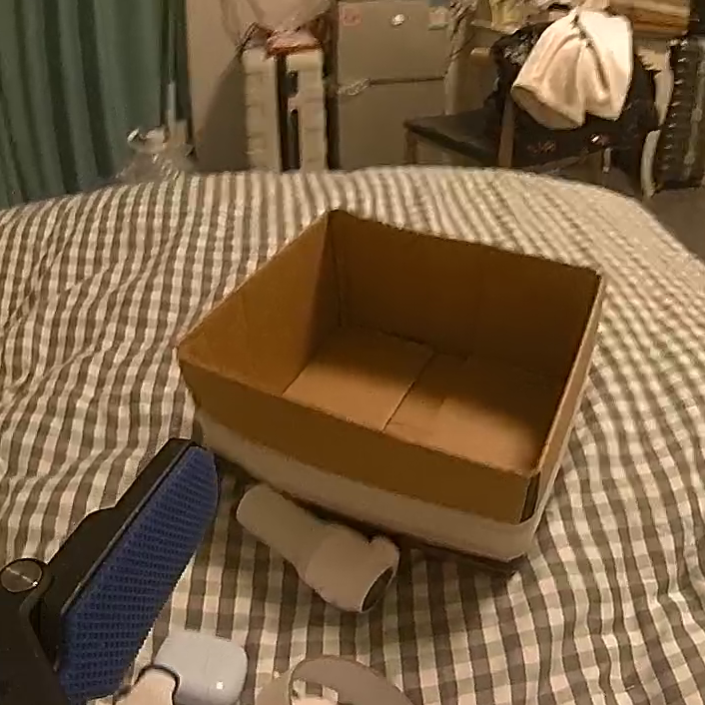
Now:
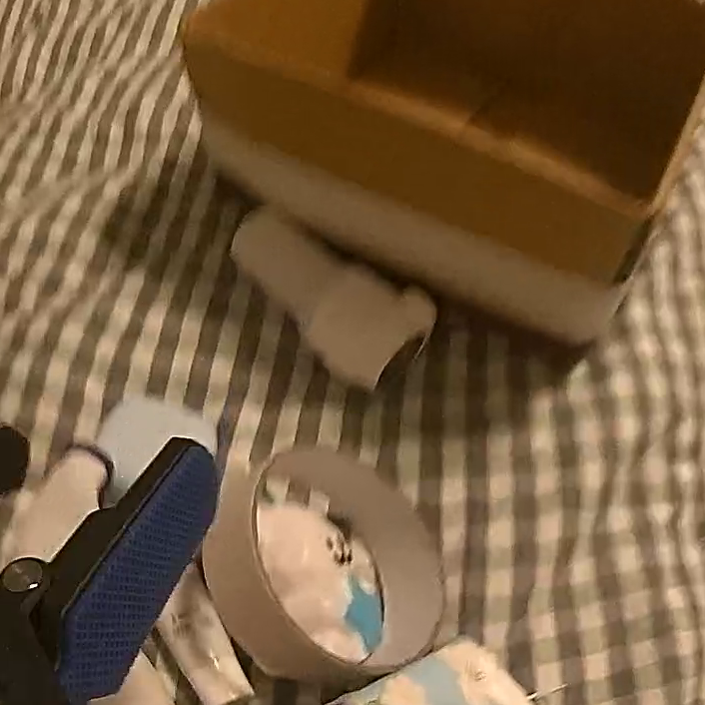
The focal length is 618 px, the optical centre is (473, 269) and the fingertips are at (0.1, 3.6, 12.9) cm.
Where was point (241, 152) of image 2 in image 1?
[235, 446]
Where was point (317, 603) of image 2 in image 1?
out of view
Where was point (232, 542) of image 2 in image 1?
out of view
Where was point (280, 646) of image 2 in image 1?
out of view
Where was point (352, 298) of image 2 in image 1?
[335, 547]
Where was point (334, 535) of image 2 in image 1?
out of view
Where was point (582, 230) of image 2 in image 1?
[493, 489]
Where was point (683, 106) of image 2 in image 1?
[569, 367]
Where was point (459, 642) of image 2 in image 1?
out of view
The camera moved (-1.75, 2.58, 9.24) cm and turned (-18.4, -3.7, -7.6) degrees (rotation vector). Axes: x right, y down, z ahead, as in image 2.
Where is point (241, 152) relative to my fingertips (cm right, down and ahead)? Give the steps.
Match in image 1: (235, 446)
Lens distortion: too large to triangulate
Depth ≈ 26.3 cm
Right of the camera ≈ -10.6 cm
Down from the camera ≈ -5.3 cm
From the fingertips = (right, down, depth) - fingertips = (-10.6, -5.3, 26.3) - (0.1, 3.6, 12.9) = (-10.7, -8.9, 13.4) cm
Between the fingers? no
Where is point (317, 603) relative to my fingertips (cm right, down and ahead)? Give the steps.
Match in image 1: out of view, so can't triangulate
Depth ≈ 16.8 cm
Right of the camera ≈ -4.9 cm
Down from the camera ≈ 10.4 cm
From the fingertips = (right, down, depth) - fingertips = (-4.9, 10.4, 16.8) - (0.1, 3.6, 12.9) = (-5.0, 6.8, 3.9) cm
Between the fingers? no
